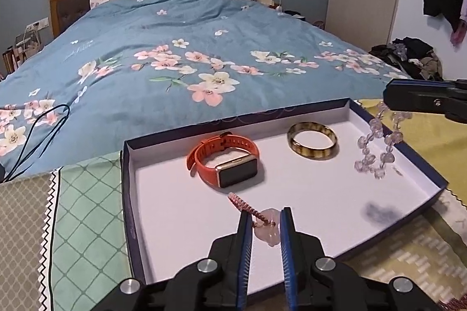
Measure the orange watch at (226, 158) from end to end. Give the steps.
Real span: about 6.7 cm
Opposite edges: (196, 170), (257, 148)
Apparent span = sqrt((257 - 196)^2 + (170 - 148)^2) = 65 px
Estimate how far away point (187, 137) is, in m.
0.265
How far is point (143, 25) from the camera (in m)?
0.975
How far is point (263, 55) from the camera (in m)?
0.827
